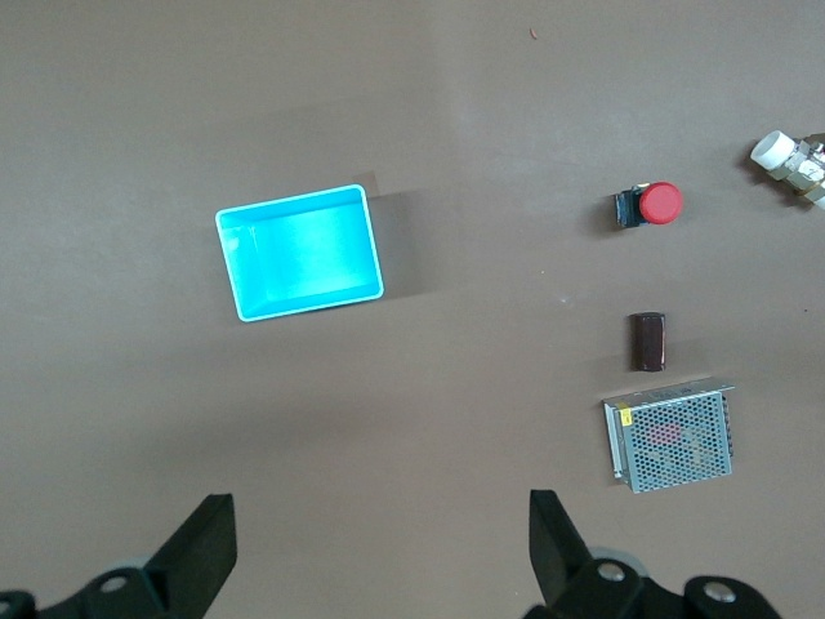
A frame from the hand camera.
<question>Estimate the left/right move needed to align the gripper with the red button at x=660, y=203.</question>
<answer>0.237 m right.</answer>
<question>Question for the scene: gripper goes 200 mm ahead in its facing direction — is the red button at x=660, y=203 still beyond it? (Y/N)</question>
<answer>Y.</answer>
